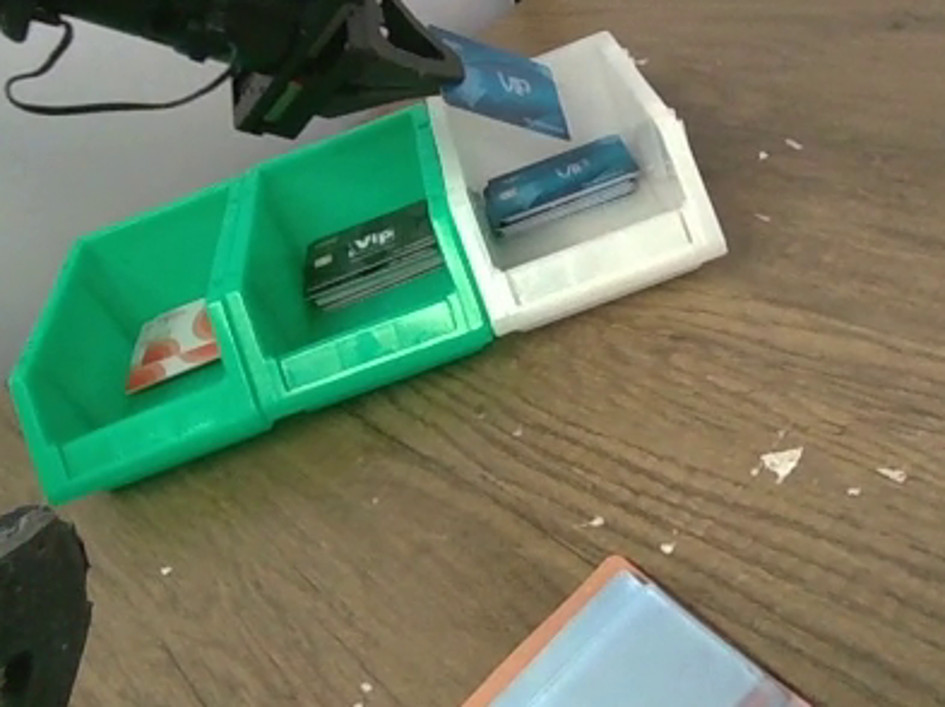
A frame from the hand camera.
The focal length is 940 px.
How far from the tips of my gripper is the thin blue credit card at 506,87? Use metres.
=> 0.416
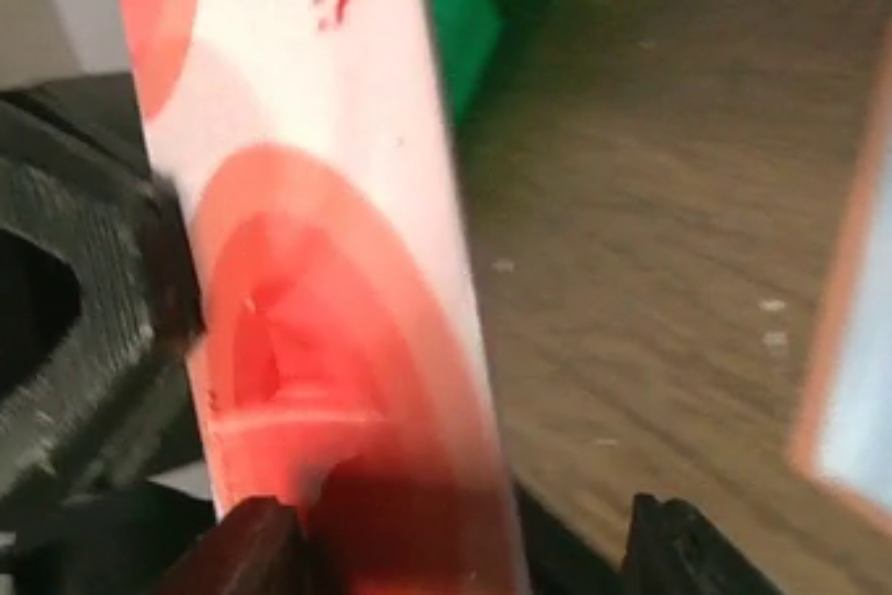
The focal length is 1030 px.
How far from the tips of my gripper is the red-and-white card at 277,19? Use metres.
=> 0.052
